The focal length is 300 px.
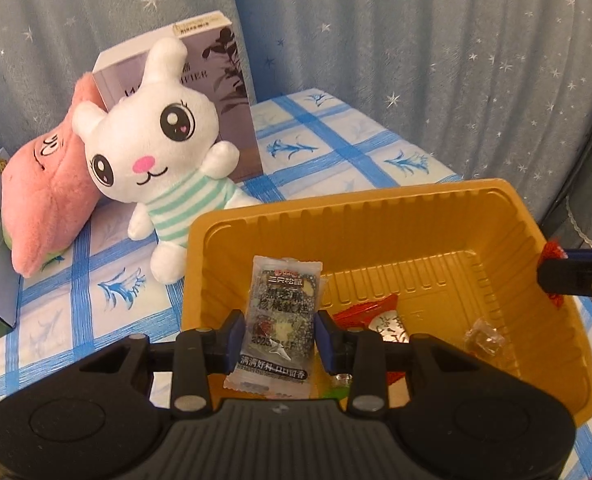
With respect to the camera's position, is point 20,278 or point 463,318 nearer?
point 463,318

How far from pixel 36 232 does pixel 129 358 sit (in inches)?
10.27

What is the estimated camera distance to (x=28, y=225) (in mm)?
218

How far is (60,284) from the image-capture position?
26.9 centimetres

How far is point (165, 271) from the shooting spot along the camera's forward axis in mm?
241

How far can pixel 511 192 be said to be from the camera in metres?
0.214

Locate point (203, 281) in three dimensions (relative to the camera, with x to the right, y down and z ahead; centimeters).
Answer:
(-5.9, 2.6, 18.6)

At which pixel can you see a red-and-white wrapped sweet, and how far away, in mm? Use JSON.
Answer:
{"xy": [377, 319], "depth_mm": 196}

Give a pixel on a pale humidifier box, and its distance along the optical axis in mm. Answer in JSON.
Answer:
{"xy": [223, 91], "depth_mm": 260}

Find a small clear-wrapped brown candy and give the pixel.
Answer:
(485, 339)

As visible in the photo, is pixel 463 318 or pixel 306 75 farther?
pixel 306 75

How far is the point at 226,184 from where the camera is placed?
9.59 inches

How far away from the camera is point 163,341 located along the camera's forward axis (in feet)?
0.749

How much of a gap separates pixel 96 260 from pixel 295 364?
27.1cm

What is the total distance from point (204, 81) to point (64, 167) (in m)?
0.173

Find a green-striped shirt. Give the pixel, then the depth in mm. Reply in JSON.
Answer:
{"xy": [188, 206], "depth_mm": 230}

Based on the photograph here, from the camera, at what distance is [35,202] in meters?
0.226

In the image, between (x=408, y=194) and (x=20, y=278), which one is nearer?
(x=408, y=194)

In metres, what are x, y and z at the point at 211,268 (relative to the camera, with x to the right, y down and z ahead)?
(-0.058, 0.019, 0.204)

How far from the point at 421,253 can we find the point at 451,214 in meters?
0.044

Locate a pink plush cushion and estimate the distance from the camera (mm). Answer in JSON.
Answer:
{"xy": [47, 189], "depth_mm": 237}

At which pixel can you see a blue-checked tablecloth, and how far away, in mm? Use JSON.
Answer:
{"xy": [329, 124], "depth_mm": 416}

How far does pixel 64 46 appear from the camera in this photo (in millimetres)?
321
